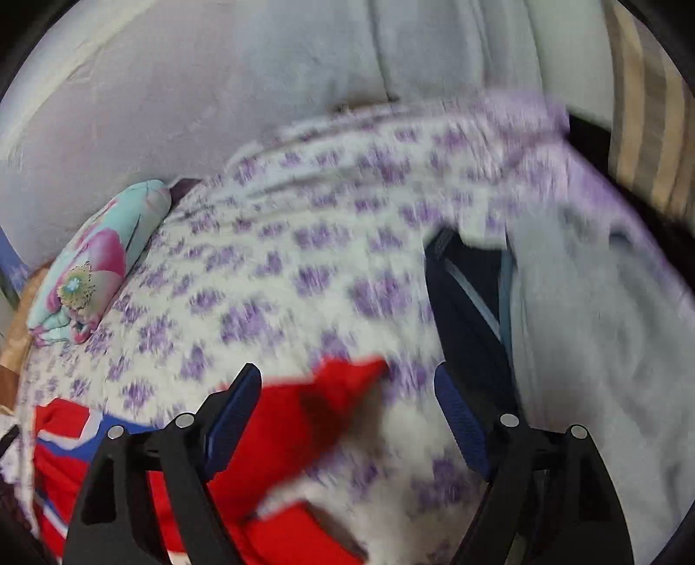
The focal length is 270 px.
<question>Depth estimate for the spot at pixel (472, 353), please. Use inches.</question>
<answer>7.5</answer>
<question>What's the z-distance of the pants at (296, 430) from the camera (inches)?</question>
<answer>6.9</answer>
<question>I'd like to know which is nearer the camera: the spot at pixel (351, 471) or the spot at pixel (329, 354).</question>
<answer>spot at pixel (351, 471)</answer>
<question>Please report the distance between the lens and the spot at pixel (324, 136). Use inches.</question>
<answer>17.7</answer>
